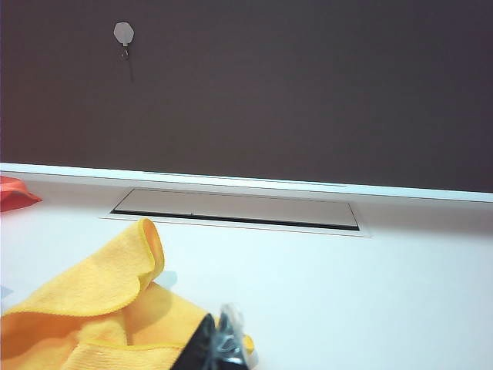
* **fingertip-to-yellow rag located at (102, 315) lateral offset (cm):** left by 11.8
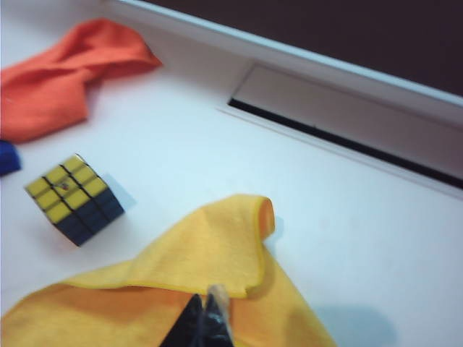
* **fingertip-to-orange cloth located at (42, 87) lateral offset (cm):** left by 25.0
